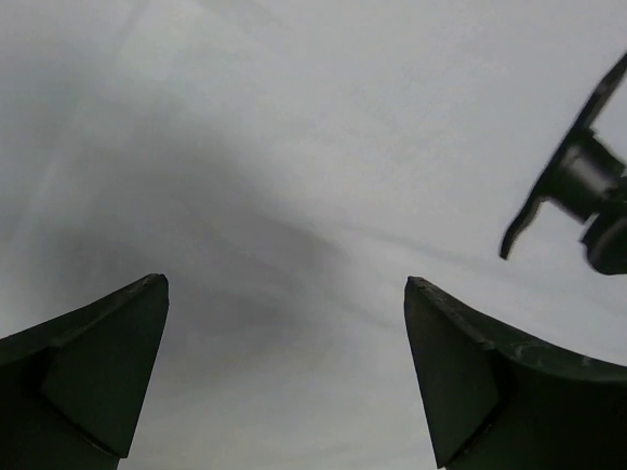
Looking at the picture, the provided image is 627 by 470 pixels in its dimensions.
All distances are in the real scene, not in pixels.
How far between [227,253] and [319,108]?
0.077m

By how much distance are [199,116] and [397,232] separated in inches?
4.23

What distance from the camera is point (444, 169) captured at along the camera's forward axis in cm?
20.6

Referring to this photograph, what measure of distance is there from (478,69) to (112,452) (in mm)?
202

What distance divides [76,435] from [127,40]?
0.463 feet

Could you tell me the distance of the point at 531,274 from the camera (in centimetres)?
23.6

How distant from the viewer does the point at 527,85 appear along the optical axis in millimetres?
201

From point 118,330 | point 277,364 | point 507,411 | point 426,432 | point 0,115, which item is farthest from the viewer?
point 426,432

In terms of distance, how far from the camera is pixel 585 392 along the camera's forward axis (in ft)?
0.179

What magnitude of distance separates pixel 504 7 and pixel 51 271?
0.231 metres

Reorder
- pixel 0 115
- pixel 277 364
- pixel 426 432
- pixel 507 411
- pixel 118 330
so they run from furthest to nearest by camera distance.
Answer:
pixel 426 432 → pixel 277 364 → pixel 0 115 → pixel 118 330 → pixel 507 411

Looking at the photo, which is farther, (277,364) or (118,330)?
(277,364)

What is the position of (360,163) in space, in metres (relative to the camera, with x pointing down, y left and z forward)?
(-0.033, -0.022, 0.196)

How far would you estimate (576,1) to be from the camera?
0.193 metres

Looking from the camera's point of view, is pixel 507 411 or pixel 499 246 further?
pixel 499 246

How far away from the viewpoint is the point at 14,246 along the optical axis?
0.579ft

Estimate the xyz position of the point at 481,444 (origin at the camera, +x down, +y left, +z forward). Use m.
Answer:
(0.042, -0.034, 0.086)

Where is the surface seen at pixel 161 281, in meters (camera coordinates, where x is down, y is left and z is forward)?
(0.016, 0.052, 0.144)

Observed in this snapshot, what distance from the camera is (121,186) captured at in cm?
17.8

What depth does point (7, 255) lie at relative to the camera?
0.177m

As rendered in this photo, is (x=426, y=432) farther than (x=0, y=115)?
Yes

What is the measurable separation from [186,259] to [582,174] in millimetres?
204

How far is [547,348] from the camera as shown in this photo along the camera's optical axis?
85mm
